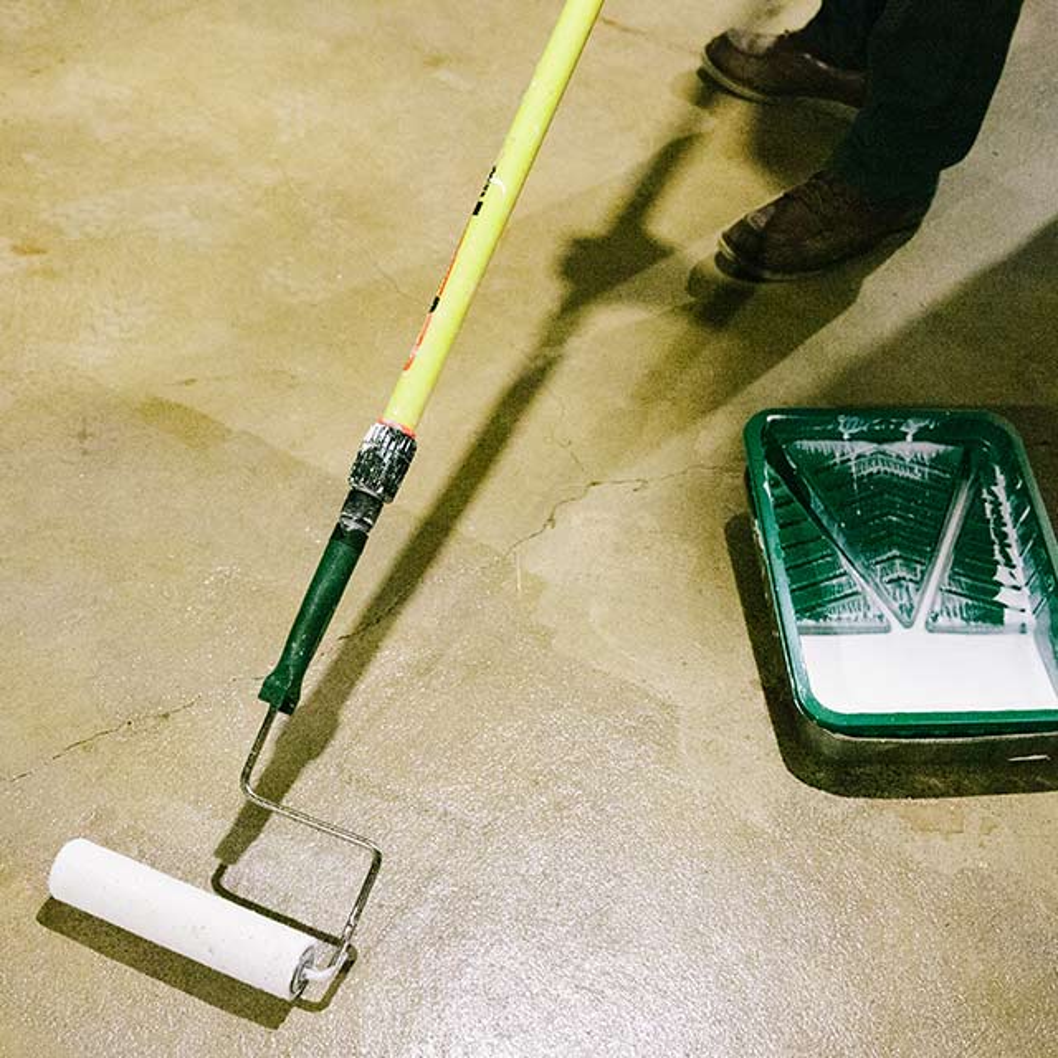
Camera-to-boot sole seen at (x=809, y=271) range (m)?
2.07 metres

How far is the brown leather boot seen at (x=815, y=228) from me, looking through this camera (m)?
2.04 metres

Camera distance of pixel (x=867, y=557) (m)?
1.78 metres

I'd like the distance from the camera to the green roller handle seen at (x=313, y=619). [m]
1.49 metres

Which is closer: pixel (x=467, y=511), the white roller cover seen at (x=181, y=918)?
the white roller cover seen at (x=181, y=918)

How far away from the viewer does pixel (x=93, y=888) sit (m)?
1.47 metres

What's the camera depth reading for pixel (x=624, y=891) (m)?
1.60 metres

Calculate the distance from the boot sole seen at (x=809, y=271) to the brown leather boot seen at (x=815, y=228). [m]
0.05 metres

